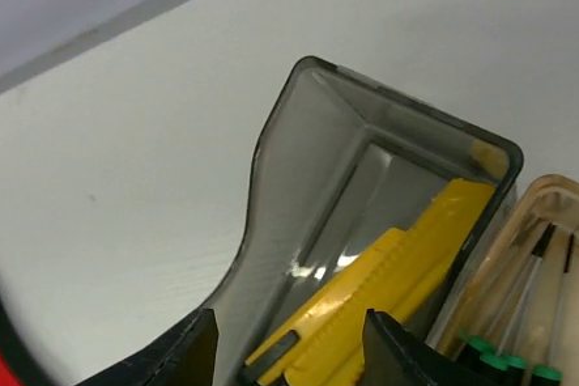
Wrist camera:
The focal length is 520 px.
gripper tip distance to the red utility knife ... 22 cm
